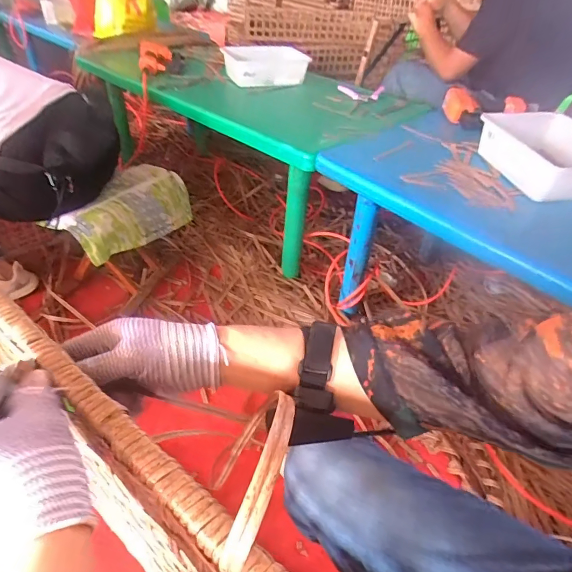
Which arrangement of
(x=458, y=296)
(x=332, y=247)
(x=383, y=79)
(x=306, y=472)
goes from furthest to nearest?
(x=383, y=79), (x=332, y=247), (x=458, y=296), (x=306, y=472)

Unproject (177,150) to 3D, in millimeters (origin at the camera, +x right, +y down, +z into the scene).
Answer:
(-579, -714, 2099)

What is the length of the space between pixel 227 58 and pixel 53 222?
78.7 cm

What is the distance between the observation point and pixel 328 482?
38.5 cm

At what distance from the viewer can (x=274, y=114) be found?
1.280m

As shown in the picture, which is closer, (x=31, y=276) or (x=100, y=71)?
(x=31, y=276)

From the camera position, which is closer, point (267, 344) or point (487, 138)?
point (267, 344)

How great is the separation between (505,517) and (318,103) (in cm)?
119.0

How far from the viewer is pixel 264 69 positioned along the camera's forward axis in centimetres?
135.9

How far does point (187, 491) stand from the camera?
20.8 centimetres

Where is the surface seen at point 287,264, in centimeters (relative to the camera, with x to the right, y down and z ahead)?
(0.4, -6.9, 131.5)

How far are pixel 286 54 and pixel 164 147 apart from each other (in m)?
1.052

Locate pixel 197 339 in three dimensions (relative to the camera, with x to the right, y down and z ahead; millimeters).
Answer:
(-74, 45, 319)

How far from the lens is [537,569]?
13.04 inches

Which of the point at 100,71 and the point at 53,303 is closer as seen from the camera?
the point at 53,303

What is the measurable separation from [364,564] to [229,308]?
37.31 inches

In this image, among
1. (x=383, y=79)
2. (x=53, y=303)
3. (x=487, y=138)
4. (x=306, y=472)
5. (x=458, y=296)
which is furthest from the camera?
(x=383, y=79)

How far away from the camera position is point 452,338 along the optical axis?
0.325 meters

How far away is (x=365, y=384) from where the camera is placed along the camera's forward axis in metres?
0.324

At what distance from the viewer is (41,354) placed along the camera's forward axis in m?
0.272

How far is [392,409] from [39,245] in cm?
135.6

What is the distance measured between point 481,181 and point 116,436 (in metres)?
0.868

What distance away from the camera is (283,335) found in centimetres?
33.9
